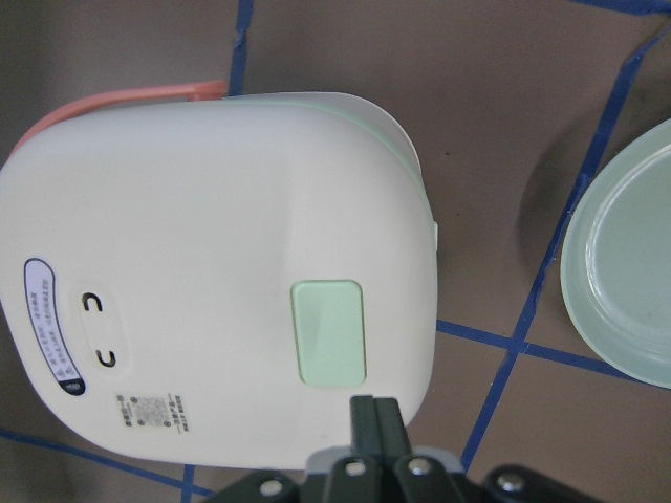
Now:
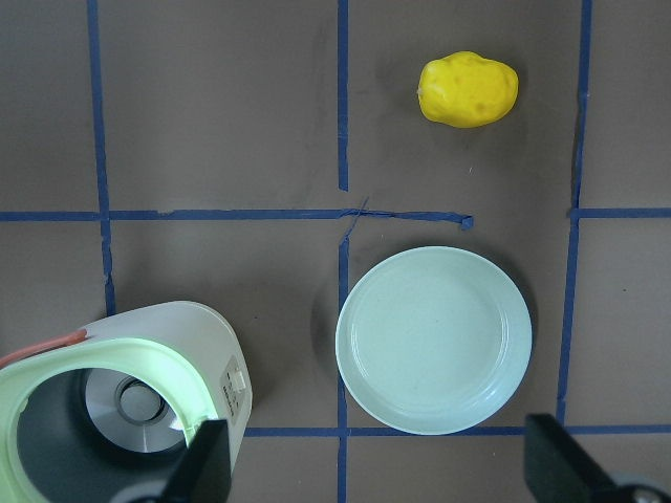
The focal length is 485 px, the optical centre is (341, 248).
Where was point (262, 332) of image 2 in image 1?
[449, 179]
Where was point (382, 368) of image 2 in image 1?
[617, 275]
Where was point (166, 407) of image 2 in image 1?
hidden
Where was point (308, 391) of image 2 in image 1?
[488, 280]
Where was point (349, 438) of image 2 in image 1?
[521, 356]
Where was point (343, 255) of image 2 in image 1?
[623, 83]
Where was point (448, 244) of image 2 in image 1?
out of view
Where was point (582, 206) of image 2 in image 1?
out of view
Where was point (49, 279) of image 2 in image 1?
[153, 21]
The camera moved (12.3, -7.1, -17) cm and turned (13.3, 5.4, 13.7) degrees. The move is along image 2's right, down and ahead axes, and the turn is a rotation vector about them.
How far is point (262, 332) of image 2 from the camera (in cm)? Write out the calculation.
In image 1: (449, 179)
Lens distortion: small
Corrected for the turn = (449, 179) rotated by (-13.3, -5.4, -13.7) degrees = (396, 274)
Shift in x = 396 - 262 = 134 px
Pixels from centre = 396 - 341 = 55 px
Depth = (focal length × move right - pixels from centre × move ahead) / shift = (485 × 12.3 - 55 × (-17)) / 134 = (5965.5 - (-935)) / 134 = 6900.5 / 134 = 51.5 cm
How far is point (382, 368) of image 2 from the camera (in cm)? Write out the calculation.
In image 1: (617, 275)
Lens distortion: small
Corrected for the turn = (617, 275) rotated by (-13.3, -5.4, -13.7) degrees = (577, 326)
Shift in x = 577 - 382 = 195 px
Pixels from centre = 577 - 341 = 236 px
Depth = (focal length × move right - pixels from centre × move ahead) / shift = (485 × 12.3 - 236 × (-17)) / 195 = (5965.5 - (-4012)) / 195 = 9977.5 / 195 = 51.2 cm
